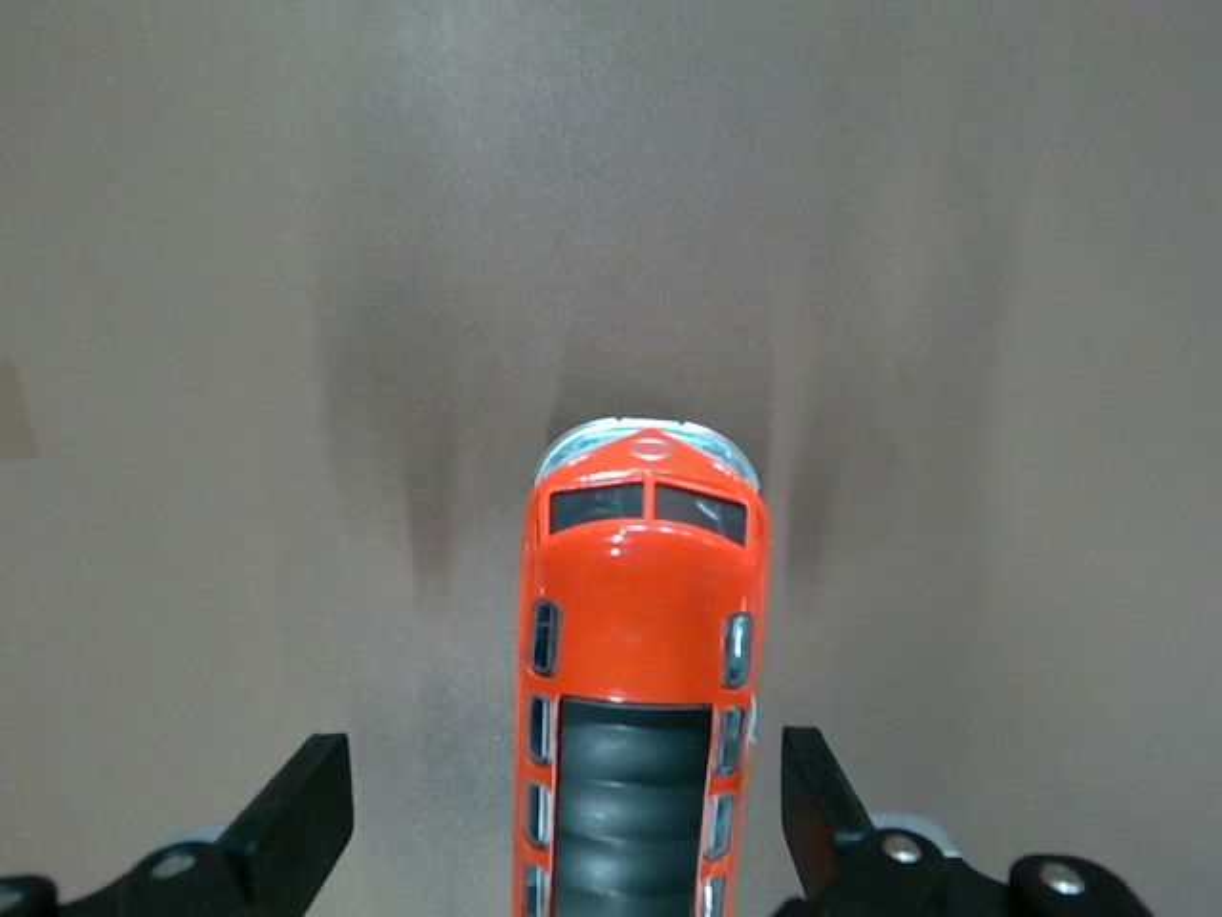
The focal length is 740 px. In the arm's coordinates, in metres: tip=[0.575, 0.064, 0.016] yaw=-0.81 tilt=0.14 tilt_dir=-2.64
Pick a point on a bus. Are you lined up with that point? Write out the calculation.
Bus: pixel (560, 812)
Going straight down, the gripper lands at: (570, 746)
Error right in the picture ≈ 0.001 m
Error up in the picture ≈ 0.007 m (measured parallel to the ground, though from here the point appears below the landing spot)
Picture right, in the arm's axes = (cos(yaw), sin(yaw)) = (cos(-0.81), sin(-0.81)) = (0.689, -0.724)
Picture up, in the arm's axes = (-sin(yaw), cos(yaw)) = (0.724, 0.689)
Move = error right × picture right + error up × picture up = 0.001 × (0.689, -0.724) + 0.007 × (0.724, 0.689) = (0.006, 0.004) m
New position = tip + move = (0.575, 0.064) + (0.006, 0.004) = (0.581, 0.068) m
Distance to move = √(0.006² + 0.004²) = 0.007 m
Lined up (within 0.02 m)? 0.007 < 0.02, so yes
